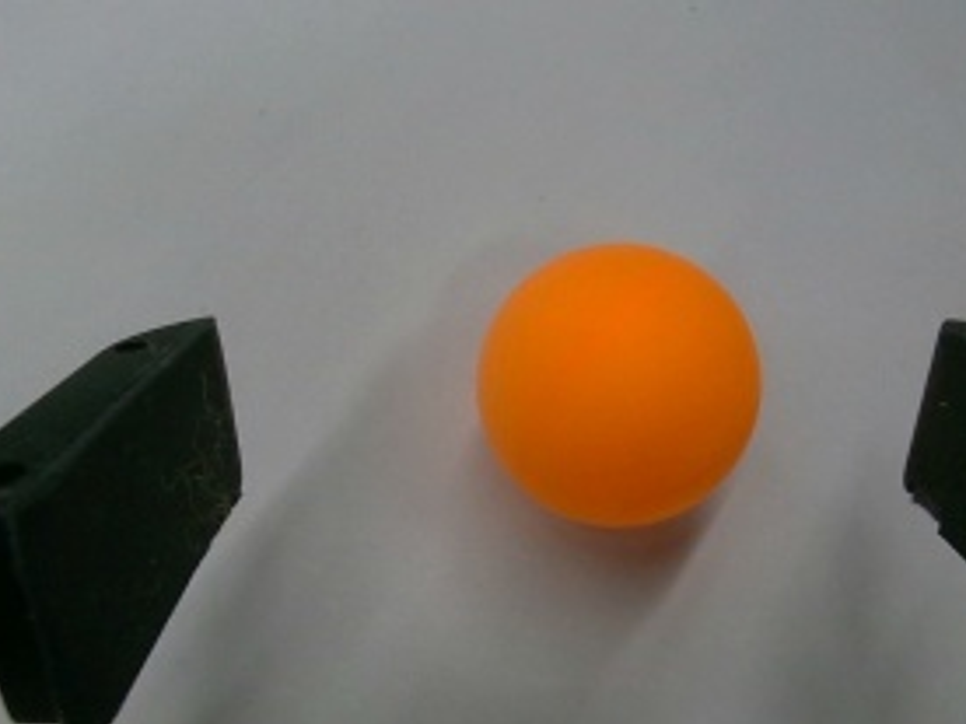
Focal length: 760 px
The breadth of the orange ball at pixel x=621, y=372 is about 3.7 cm.
